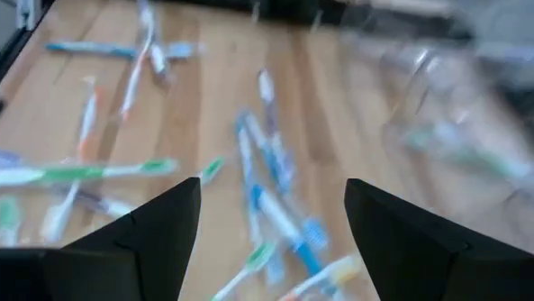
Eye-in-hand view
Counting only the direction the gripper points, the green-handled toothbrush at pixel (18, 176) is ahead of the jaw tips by 13.4 centimetres.
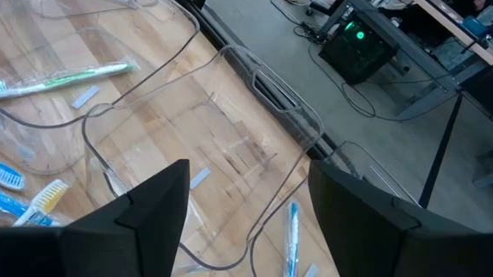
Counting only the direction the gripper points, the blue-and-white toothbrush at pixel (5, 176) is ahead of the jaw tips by 12.4 centimetres.
